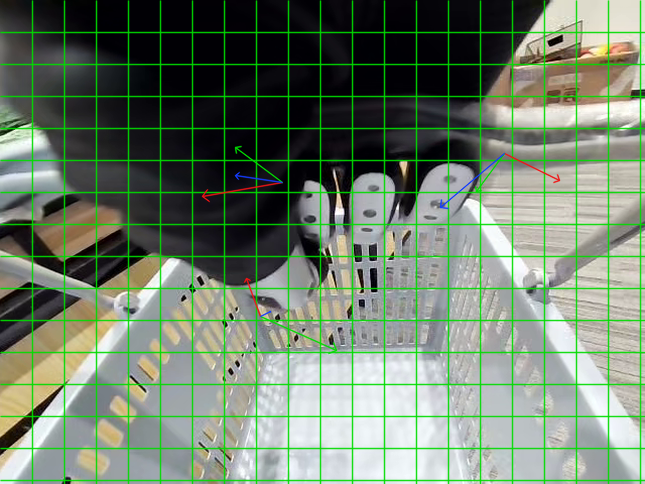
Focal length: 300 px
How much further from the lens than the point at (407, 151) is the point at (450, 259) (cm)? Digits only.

19.8

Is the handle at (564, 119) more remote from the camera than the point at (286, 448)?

no

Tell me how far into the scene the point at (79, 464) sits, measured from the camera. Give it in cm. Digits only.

13.7

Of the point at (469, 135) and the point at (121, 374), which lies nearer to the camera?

point at (469, 135)

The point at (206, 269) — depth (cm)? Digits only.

7.7

